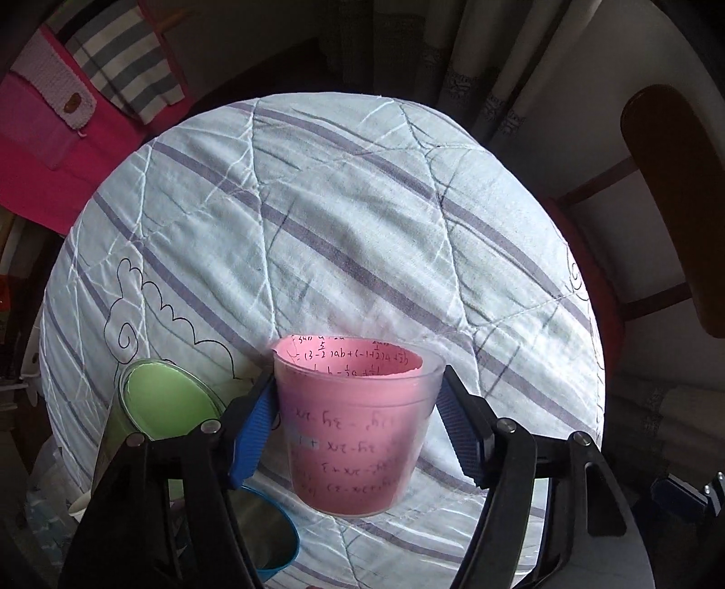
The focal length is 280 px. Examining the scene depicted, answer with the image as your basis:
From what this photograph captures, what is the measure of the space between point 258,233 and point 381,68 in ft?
2.967

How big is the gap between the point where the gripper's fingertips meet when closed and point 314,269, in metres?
0.056

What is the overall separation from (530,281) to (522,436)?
0.343 ft

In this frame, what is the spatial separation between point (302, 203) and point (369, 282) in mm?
58

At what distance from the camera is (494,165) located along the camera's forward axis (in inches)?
5.90

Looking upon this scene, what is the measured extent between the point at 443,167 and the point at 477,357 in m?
0.110

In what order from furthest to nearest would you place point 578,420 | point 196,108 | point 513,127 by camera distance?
point 196,108 → point 513,127 → point 578,420

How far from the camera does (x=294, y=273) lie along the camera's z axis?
0.144 meters

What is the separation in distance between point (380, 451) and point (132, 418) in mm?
103

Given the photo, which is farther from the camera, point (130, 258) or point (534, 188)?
point (534, 188)

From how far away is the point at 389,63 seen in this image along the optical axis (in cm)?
64.1

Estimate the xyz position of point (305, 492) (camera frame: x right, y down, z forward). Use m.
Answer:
(-0.021, 0.079, 0.092)

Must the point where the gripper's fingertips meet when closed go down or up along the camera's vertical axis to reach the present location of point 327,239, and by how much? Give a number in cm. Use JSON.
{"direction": "up", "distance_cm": 6.6}

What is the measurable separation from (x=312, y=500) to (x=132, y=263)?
0.188 m

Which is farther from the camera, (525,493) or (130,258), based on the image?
(130,258)

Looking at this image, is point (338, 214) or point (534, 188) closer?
point (338, 214)

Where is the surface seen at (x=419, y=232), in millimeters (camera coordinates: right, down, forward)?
(33, -35, 142)

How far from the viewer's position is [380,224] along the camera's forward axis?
143 millimetres

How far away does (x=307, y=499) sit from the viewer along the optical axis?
0.303 feet

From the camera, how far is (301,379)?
85 mm

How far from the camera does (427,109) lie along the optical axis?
0.160 m

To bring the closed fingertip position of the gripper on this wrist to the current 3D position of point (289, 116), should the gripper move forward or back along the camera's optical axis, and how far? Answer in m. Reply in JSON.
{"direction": "forward", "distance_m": 0.022}

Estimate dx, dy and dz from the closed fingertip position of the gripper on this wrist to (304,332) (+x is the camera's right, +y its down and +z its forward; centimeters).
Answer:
(-2.7, -1.7, 1.2)

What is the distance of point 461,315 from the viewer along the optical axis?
0.140 metres

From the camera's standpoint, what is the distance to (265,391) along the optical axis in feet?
0.317

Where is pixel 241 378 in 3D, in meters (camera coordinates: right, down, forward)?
(-0.065, 0.045, 0.143)

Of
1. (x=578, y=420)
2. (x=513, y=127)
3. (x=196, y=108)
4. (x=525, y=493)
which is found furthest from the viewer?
(x=196, y=108)
